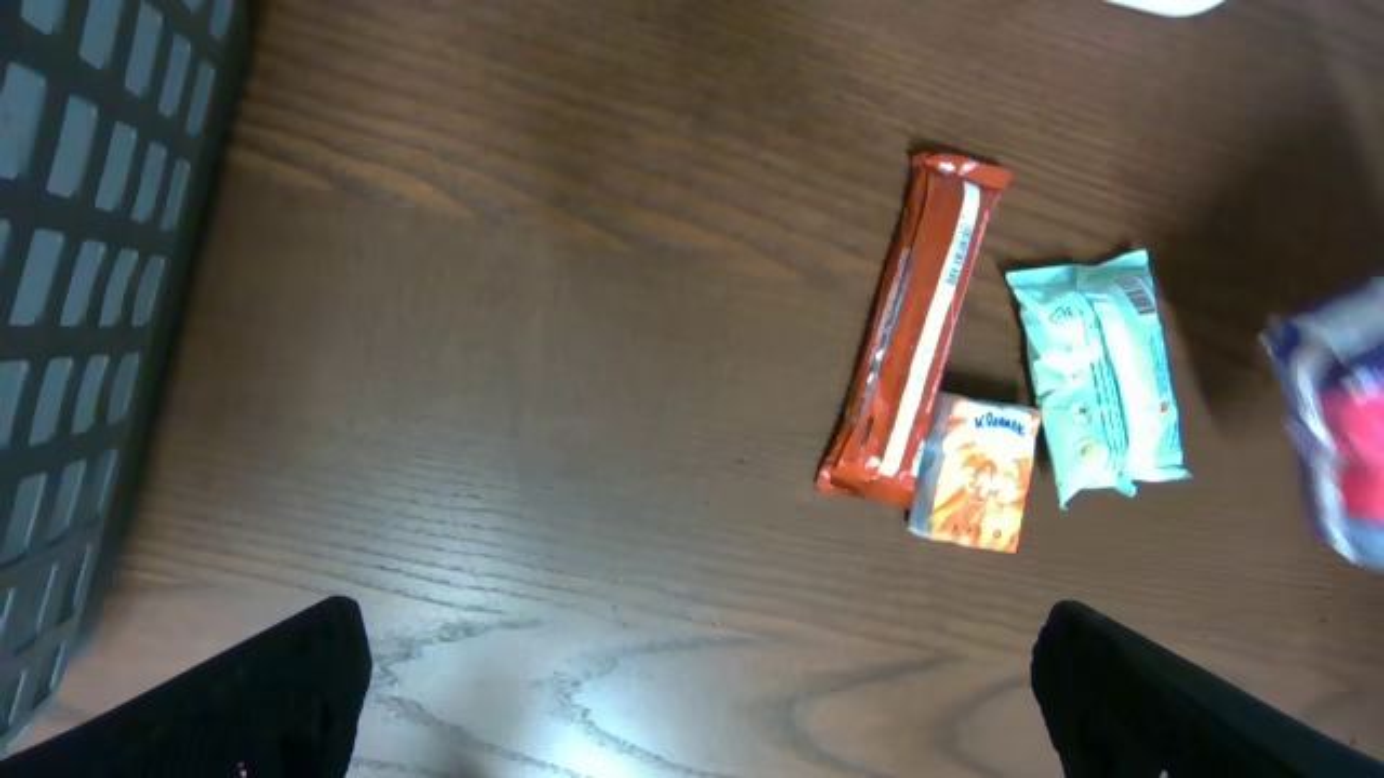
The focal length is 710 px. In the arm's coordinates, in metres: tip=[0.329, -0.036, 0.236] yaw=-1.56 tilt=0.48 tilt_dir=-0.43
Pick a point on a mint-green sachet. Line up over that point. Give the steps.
Mint-green sachet: pixel (1088, 303)
Where the gripper would land: (582, 449)
Error right in the image ≈ 0.242 m
Error up in the image ≈ 0.072 m
Image right, in the arm's axes = (cos(yaw), sin(yaw)) = (cos(-1.56), sin(-1.56)) = (0.011, -1.000)
Image up, in the arm's axes = (-sin(yaw), cos(yaw)) = (1.000, 0.011)
Move = error right * image right + error up * image up = 0.242 * (0.011, -1.000) + 0.072 * (1.000, 0.011) = (0.075, -0.241) m
Target = tip + move = (0.329, -0.036) + (0.075, -0.241) = (0.404, -0.277) m
Length of the move = sqrt(0.075^2 + (-0.241)^2) = 0.252 m
Lined up before moving (within 0.02 m)? 0.252 >= 0.02, so no
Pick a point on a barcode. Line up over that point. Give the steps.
Barcode: pixel (1132, 284)
Where the gripper would land: (582, 449)
Error right in the image ≈ 0.259 m
Error up in the image ≈ 0.082 m
Image right, in the arm's axes = (cos(yaw), sin(yaw)) = (cos(-1.56), sin(-1.56)) = (0.011, -1.000)
Image up, in the arm's axes = (-sin(yaw), cos(yaw)) = (1.000, 0.011)
Move = error right * image right + error up * image up = 0.259 * (0.011, -1.000) + 0.082 * (1.000, 0.011) = (0.085, -0.258) m
Target = tip + move = (0.329, -0.036) + (0.085, -0.258) = (0.414, -0.294) m
Length of the move = sqrt(0.085^2 + (-0.258)^2) = 0.272 m
Lined up before moving (within 0.02 m)? 0.272 >= 0.02, so no
